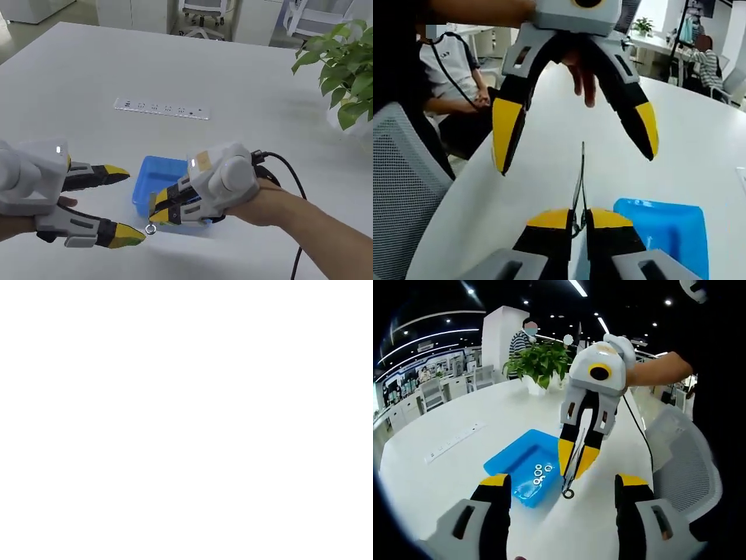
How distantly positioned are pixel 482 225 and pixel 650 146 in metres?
0.22

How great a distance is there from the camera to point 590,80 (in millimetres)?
196

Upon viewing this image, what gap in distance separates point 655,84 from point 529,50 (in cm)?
61.6

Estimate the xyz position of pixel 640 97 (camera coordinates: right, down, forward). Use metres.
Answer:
(0.071, -0.037, 0.138)

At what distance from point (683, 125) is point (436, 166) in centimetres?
55.2

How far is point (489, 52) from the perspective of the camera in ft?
10.71

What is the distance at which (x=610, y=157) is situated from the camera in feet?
0.97

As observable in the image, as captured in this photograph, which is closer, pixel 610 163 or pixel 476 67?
pixel 610 163

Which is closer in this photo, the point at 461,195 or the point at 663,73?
the point at 461,195

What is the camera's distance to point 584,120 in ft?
1.23

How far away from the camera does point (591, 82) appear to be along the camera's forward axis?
197mm

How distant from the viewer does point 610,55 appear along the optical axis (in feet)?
0.47

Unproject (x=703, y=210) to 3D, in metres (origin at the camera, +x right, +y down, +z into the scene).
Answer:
(0.233, 0.125, 0.199)

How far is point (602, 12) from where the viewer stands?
11.8 cm

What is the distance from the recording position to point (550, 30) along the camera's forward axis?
136mm

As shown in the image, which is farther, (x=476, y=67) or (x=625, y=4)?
(x=476, y=67)

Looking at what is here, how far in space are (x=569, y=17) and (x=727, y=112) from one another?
780mm

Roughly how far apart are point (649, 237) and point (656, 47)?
2.12 meters

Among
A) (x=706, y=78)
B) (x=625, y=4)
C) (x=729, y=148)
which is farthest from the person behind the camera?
(x=706, y=78)

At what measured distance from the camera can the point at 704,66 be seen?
144.2 centimetres

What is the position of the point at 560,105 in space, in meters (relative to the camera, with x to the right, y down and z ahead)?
(0.002, -0.083, 0.415)

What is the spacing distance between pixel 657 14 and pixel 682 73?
2.22 meters

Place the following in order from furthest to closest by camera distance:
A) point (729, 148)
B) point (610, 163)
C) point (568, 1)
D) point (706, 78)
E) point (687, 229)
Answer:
point (706, 78) > point (729, 148) > point (610, 163) > point (687, 229) > point (568, 1)
